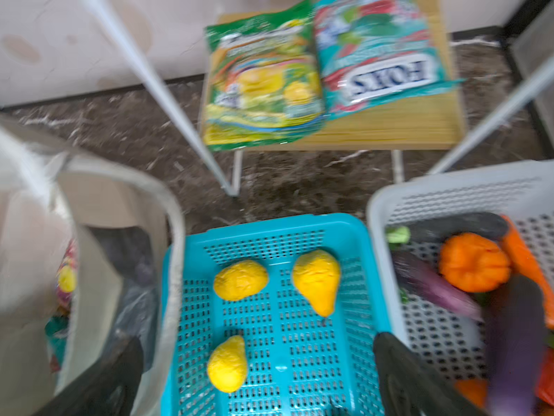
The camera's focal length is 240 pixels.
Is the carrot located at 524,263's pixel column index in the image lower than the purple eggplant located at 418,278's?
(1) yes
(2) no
2

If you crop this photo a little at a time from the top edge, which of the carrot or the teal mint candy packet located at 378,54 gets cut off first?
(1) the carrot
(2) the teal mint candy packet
2

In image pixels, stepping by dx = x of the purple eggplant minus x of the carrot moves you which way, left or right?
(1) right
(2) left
2

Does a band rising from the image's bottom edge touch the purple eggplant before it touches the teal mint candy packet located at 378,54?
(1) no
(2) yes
2

